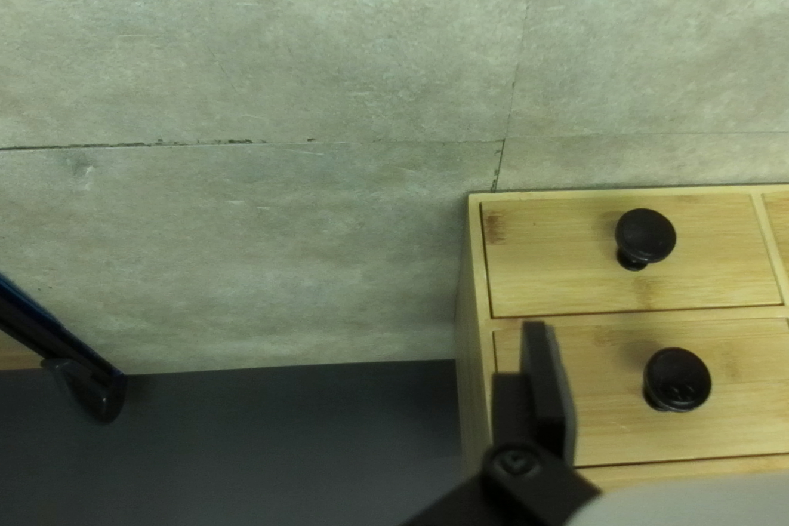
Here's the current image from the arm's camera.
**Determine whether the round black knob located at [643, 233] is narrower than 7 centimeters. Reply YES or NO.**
YES

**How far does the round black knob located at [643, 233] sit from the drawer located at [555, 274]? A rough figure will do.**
The distance is about 5 centimeters.

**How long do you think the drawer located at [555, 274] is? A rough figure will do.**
Roughly 15 centimeters.

